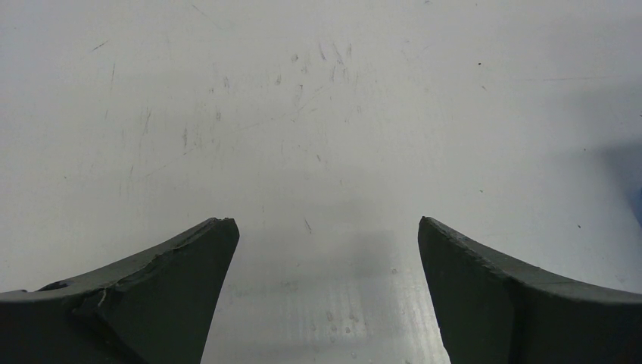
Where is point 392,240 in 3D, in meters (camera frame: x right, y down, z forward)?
(0.041, 0.034, 0.202)

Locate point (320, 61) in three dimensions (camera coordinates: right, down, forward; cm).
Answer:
(-0.4, -9.2, 24.6)

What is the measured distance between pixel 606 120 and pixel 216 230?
0.886 feet

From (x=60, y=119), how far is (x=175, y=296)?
210mm

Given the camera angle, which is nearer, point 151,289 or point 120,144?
point 151,289

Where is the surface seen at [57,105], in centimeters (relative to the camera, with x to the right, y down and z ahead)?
(-19.2, -5.7, 23.3)

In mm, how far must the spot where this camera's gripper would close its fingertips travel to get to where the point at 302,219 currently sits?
58

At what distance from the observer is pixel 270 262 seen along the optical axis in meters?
0.197

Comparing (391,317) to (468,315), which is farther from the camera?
(391,317)

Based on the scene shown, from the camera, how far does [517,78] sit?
24.2cm

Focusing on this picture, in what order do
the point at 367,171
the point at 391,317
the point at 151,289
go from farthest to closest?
the point at 367,171 > the point at 391,317 > the point at 151,289

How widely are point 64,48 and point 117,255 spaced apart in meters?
0.173

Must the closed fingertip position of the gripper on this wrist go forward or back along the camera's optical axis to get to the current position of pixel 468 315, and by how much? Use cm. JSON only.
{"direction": "back", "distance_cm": 5.1}

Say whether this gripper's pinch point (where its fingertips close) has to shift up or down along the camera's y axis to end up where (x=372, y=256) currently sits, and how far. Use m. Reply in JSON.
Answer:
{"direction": "down", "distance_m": 0.025}

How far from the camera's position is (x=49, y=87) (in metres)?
0.238

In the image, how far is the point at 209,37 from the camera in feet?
0.831

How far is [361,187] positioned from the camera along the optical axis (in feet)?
0.699

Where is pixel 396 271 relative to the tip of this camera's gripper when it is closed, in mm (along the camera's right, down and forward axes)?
(43, 33, 46)

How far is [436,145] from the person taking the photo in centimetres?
22.3

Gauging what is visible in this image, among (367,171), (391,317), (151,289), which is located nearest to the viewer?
(151,289)

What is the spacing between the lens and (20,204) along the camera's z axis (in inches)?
8.20

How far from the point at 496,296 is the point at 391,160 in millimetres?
144

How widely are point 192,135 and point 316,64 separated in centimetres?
10.3

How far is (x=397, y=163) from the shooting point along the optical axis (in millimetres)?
219

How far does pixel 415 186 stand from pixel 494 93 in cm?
9.6

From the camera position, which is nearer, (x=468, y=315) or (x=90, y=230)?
(x=468, y=315)

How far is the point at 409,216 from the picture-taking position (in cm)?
20.7
